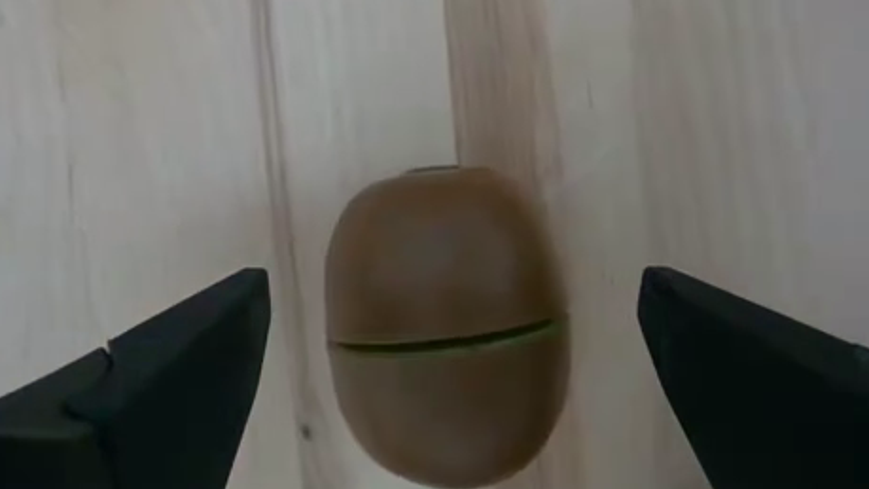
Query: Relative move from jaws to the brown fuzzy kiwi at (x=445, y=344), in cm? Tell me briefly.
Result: 0.2 cm left, 1.2 cm down and 0.5 cm forward to reach the brown fuzzy kiwi at (x=445, y=344).
